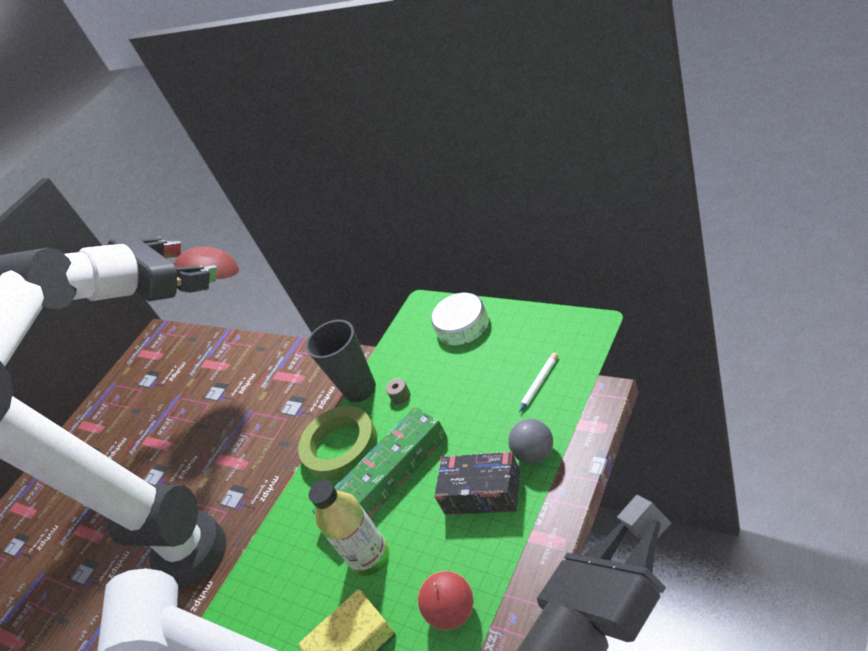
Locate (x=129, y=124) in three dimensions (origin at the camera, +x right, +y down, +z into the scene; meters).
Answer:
(-1.909, -1.265, 4.946)

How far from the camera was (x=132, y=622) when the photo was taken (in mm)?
596

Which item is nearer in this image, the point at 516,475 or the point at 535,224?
the point at 516,475

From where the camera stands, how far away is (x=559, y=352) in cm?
111.5

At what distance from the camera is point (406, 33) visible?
117.5cm

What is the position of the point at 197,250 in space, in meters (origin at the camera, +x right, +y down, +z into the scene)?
(-0.342, -0.108, 1.136)

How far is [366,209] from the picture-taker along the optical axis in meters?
1.517

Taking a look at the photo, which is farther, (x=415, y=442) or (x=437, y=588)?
(x=415, y=442)

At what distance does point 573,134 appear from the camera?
1.184 m

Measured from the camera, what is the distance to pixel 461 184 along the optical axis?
1359mm

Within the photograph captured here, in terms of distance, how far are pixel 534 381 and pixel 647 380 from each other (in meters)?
0.533

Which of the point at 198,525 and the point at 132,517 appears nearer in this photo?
the point at 132,517

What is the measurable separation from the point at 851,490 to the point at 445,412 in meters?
1.213

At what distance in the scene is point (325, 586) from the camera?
97.0 centimetres

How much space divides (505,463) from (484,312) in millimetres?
293

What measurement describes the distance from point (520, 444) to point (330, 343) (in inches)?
13.69

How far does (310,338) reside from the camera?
1136 millimetres
